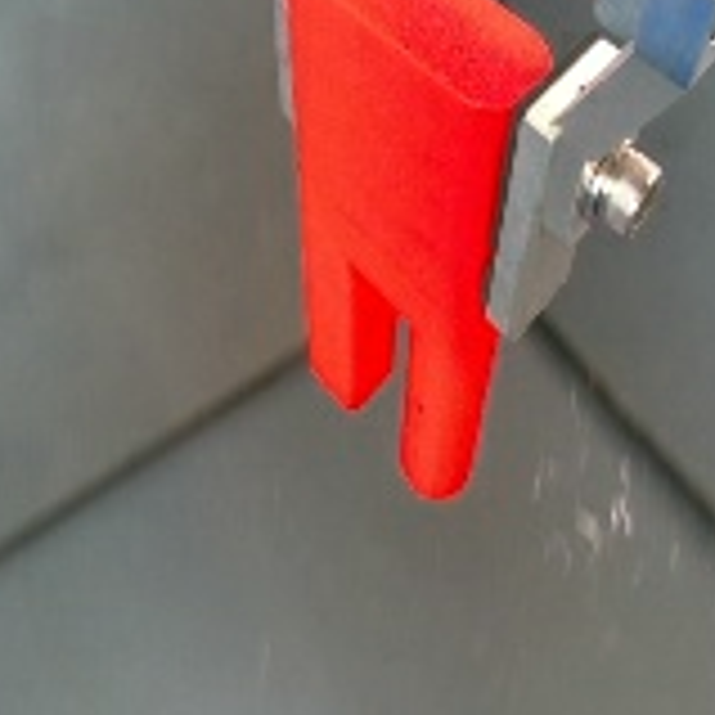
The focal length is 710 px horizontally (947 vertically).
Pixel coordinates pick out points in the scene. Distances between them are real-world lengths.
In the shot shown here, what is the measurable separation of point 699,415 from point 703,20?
0.23 m

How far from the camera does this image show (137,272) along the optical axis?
31.2cm

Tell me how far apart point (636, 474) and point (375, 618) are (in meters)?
0.13

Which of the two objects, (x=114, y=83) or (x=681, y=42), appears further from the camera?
(x=114, y=83)

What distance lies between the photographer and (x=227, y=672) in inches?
10.86

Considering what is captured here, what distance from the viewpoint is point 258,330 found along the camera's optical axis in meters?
0.34

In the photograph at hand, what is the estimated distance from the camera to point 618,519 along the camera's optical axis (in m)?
0.30

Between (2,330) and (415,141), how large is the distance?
232 millimetres

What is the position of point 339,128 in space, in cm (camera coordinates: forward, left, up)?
(13.8, 0.3, 3.4)

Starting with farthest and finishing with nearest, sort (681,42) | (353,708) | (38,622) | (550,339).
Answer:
1. (550,339)
2. (38,622)
3. (353,708)
4. (681,42)

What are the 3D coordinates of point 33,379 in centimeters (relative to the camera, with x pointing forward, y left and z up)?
(29.8, 13.6, -0.7)

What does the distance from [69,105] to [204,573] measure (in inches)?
6.28

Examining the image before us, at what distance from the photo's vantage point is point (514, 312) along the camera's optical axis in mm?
130

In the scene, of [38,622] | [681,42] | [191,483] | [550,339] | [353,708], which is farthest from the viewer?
[550,339]

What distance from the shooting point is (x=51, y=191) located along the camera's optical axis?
0.30m

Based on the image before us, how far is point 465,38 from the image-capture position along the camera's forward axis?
0.381 ft

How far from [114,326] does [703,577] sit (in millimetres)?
261

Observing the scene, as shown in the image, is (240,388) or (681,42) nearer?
(681,42)

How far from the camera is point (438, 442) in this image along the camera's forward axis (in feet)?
0.57

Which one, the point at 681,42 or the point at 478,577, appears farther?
the point at 478,577

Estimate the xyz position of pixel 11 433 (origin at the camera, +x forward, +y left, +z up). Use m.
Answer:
(0.296, 0.145, -0.024)

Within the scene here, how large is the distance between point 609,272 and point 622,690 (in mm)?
139

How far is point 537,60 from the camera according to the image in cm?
11.3
